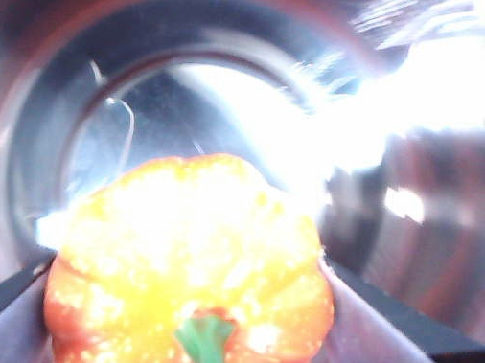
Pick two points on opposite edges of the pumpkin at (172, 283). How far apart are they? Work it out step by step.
Real size ≈ 7.0 cm
Edge pixels: (47, 283), (326, 283)
Size in the image = 326 - 47 = 279 px
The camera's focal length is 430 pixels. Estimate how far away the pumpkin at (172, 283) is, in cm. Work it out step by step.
Depth = focal length * real size / size in the image = 430 * 7.0 / 279 = 10.8 cm
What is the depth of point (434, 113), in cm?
16.7
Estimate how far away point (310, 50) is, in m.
0.194
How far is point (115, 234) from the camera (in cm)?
10.4
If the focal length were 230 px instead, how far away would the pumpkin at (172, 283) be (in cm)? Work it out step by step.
Depth = focal length * real size / size in the image = 230 * 7.0 / 279 = 5.8 cm
